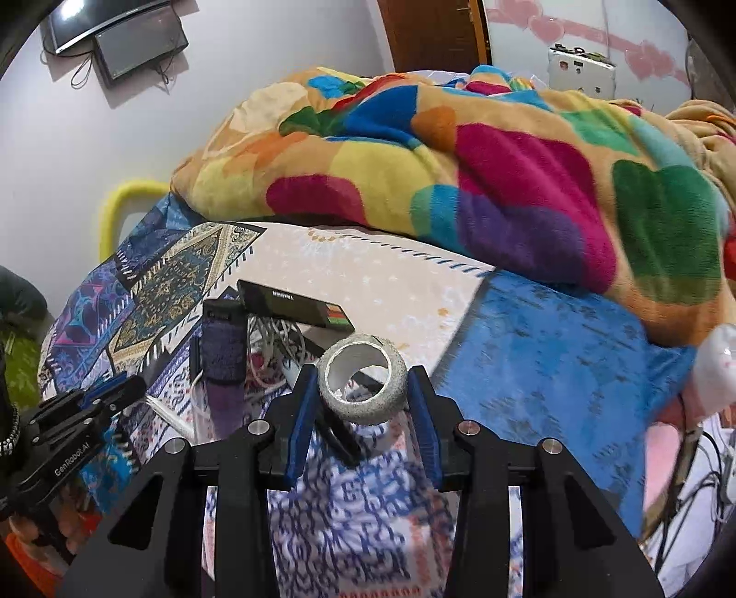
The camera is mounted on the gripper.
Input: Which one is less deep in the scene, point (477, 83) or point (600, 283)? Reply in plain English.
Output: Point (600, 283) sits closer.
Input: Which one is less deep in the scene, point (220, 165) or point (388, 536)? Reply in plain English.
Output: Point (388, 536) sits closer.
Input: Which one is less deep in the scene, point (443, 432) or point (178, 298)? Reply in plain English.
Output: Point (443, 432) sits closer.
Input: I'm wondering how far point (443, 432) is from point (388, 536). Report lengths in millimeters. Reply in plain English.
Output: Roughly 79mm in a straight line.
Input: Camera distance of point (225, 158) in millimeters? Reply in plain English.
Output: I'd estimate 395mm.
